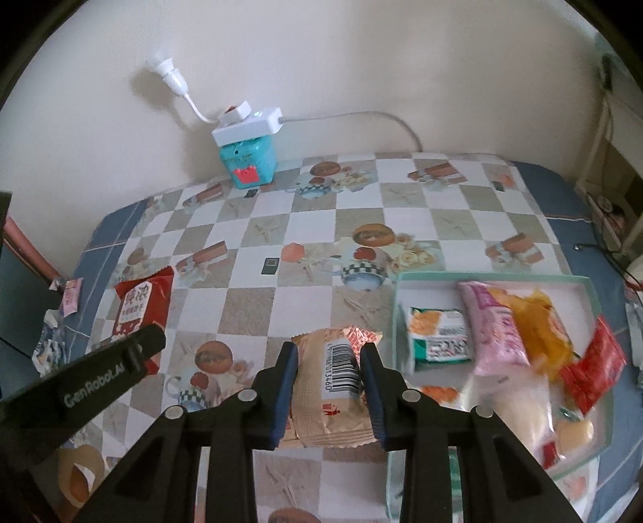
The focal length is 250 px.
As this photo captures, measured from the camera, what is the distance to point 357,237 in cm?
30.3

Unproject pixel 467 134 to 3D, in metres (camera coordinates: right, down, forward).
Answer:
(0.266, -0.279, 0.346)

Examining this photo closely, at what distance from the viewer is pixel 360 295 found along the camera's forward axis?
0.262 m

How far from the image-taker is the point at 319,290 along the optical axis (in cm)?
27.3

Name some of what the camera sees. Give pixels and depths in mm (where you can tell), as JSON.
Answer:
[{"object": "tape roll", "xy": [78, 478]}, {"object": "teal toy box", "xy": [249, 165], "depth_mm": 354}, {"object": "white power strip", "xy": [247, 124], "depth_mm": 300}, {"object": "barcode", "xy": [333, 381], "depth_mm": 98}, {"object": "mint-green tray", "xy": [586, 281]}]

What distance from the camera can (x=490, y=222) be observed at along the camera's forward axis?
28.5cm

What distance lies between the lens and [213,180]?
0.441 metres

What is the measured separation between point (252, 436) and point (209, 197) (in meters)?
0.453

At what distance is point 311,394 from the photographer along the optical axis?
97 millimetres

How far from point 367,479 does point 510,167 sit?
529 mm

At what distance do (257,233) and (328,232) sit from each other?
0.102m

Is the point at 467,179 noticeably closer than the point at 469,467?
No

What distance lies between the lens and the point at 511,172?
327 mm

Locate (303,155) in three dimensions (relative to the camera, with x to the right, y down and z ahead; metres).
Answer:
(-0.042, -0.241, 0.419)

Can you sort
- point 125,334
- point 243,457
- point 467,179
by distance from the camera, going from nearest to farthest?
1. point 243,457
2. point 125,334
3. point 467,179

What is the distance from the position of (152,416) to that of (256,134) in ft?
1.366

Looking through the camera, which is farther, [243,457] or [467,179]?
[467,179]

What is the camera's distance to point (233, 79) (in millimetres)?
279
